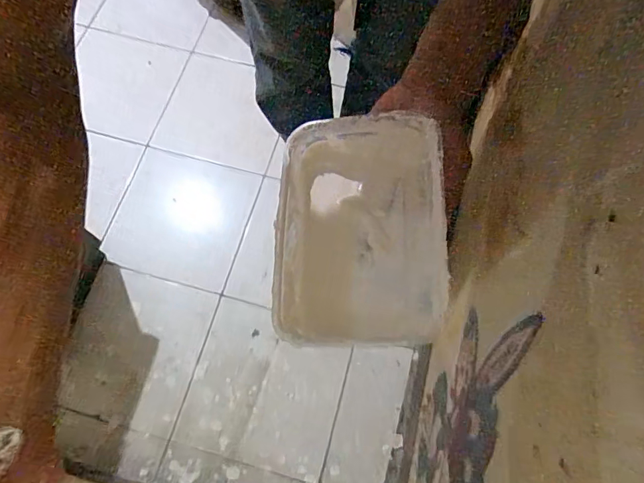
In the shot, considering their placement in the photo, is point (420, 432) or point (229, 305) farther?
point (229, 305)

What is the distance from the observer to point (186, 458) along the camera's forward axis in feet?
2.774

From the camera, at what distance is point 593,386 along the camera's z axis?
319mm

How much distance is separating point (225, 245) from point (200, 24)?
0.607m

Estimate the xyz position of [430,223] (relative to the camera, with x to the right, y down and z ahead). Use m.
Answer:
(0.081, -0.013, 0.341)

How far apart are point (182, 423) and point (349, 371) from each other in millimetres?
336

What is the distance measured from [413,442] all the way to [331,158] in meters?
0.605

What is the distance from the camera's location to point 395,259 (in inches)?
13.36

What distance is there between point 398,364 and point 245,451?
0.334 metres

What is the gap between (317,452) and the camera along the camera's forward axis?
861 mm

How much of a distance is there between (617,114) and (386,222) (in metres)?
0.205

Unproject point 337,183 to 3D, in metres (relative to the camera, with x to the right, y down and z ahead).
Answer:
(0.012, -0.046, 0.364)

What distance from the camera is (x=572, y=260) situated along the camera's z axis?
38.8cm

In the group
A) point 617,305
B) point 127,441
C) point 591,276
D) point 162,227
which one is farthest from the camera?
point 162,227

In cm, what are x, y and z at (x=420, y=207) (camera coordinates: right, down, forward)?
(7.5, -2.6, 34.9)

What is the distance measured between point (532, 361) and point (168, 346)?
724mm

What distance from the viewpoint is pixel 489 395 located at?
50.6 cm

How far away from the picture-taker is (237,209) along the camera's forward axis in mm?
1039

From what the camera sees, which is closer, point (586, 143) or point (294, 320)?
point (294, 320)

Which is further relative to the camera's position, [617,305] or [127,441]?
[127,441]

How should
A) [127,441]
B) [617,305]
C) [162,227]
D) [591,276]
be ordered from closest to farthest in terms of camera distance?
[617,305] → [591,276] → [127,441] → [162,227]

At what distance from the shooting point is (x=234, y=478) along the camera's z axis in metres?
0.833

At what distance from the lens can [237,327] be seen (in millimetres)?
931
